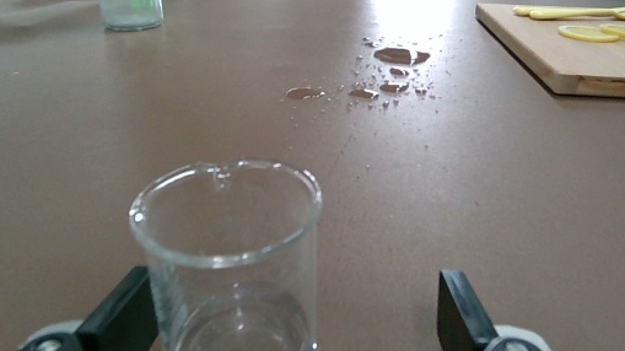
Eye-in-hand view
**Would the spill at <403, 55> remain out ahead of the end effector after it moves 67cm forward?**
No.

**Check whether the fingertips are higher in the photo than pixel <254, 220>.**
No.

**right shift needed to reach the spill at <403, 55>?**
Yes.

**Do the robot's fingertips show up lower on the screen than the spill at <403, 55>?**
Yes.

